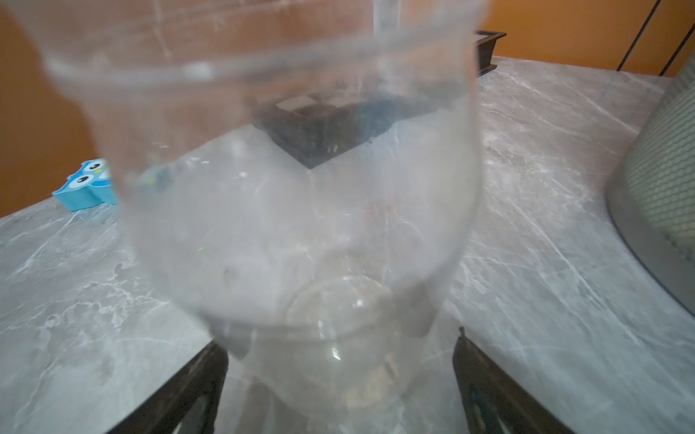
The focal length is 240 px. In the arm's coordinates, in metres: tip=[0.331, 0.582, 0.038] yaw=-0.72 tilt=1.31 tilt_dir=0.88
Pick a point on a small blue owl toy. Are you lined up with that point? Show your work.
Small blue owl toy: pixel (88, 190)
Going straight down, the gripper lands at: (345, 368)
Gap right in the image ≈ -0.210 m
Gap up in the image ≈ 0.121 m
Image right, in the arm's axes = (cos(yaw), sin(yaw)) = (cos(-0.72), sin(-0.72)) = (0.752, -0.659)
Image up, in the arm's axes = (-sin(yaw), cos(yaw)) = (0.659, 0.752)
Move = gap right × image right + gap up × image up = -0.210 × (0.752, -0.659) + 0.121 × (0.659, 0.752) = (-0.078, 0.229) m
New position = tip + move = (0.331, 0.582) + (-0.078, 0.229) = (0.253, 0.811) m
Length of the move = √((-0.078)² + 0.229²) = 0.242 m
Lined up (within 0.02 m)? 0.242 ≥ 0.02, so no
